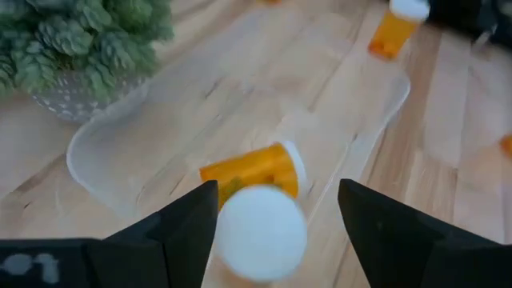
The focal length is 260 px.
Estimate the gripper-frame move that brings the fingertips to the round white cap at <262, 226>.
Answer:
0.8 cm to the left, 2.4 cm down, 0.8 cm forward
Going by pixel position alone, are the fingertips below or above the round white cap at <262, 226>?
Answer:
above
